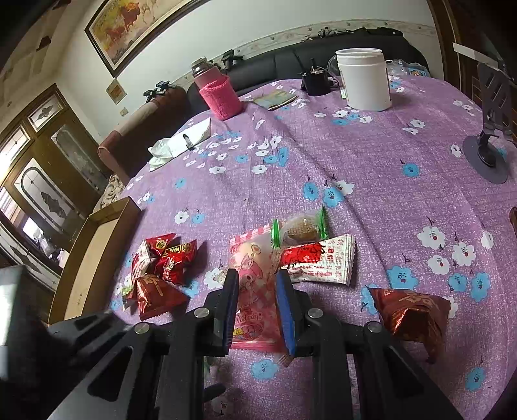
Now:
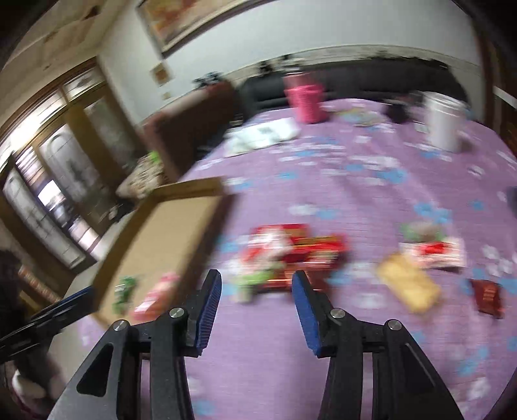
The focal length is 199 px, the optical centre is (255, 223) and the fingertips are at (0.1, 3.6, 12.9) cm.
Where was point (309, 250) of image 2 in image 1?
[164, 261]
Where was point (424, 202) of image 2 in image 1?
[309, 181]
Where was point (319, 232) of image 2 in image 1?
[182, 240]
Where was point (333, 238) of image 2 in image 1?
[183, 247]
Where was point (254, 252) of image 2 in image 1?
[134, 267]
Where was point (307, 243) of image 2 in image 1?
[165, 254]
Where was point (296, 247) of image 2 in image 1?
[158, 259]
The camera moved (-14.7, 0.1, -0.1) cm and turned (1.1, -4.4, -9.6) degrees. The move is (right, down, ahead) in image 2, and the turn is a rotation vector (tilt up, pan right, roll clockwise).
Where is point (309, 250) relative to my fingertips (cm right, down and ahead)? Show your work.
Same point in image 1: (164, 261)
Lens distortion: too large to triangulate
Estimated depth ≈ 20.1 cm
Right of the camera ≈ 5.6 cm
Down from the camera ≈ 2.8 cm
Offset = (right, down, depth) − fingertips = (5.6, 2.8, 20.1) − (0.1, 3.6, 12.9) = (5.5, -0.8, 7.2) cm
Is that point where the fingertips would close? no
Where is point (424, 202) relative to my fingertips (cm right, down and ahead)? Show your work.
Same point in image 1: (309, 181)
Lens distortion: too large to triangulate
Estimated depth ≈ 18.7 cm
Right of the camera ≈ 22.0 cm
Down from the camera ≈ -2.7 cm
Offset = (right, down, depth) − fingertips = (22.0, -2.7, 18.7) − (0.1, 3.6, 12.9) = (21.9, -6.3, 5.8) cm
Is that point where the fingertips would close? no
